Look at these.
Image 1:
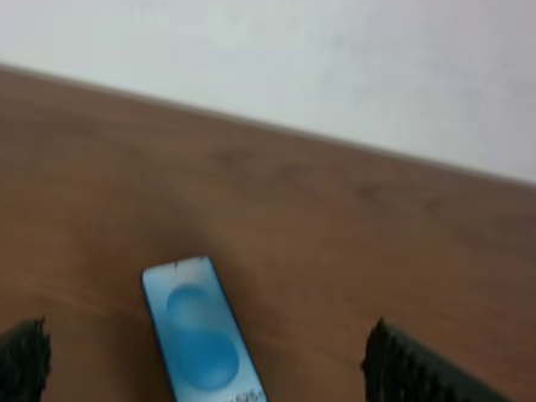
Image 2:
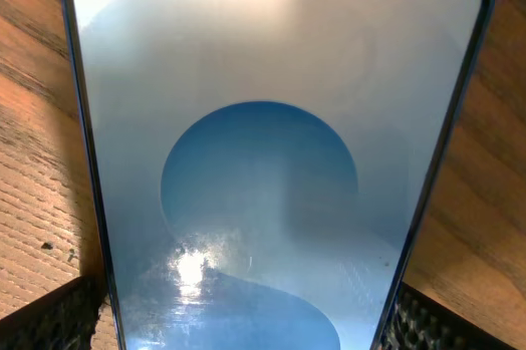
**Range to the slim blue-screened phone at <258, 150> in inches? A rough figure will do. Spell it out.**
Three inches.

